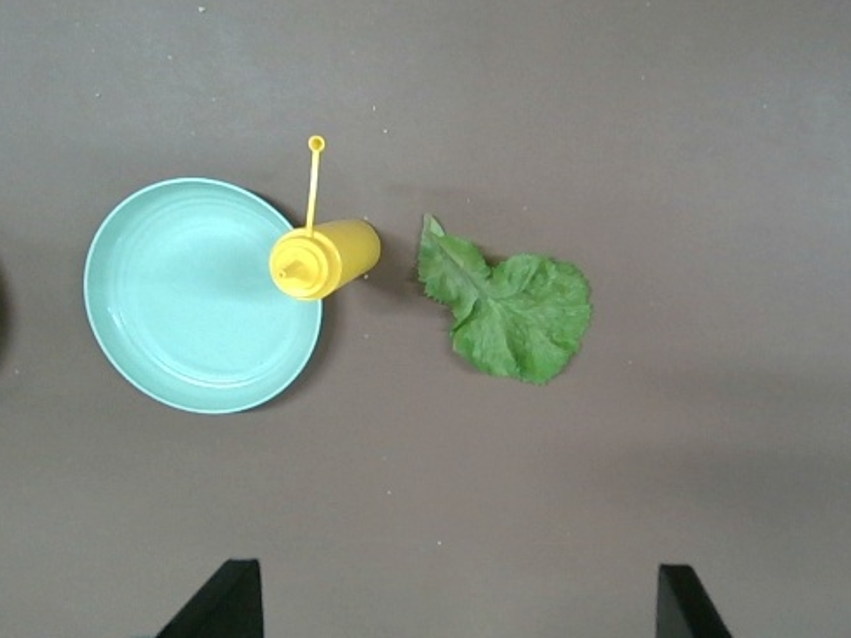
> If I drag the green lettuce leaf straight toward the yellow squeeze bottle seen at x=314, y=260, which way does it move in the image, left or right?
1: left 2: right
1: left
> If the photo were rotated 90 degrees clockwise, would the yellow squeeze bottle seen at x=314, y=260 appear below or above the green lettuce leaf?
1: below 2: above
2: above
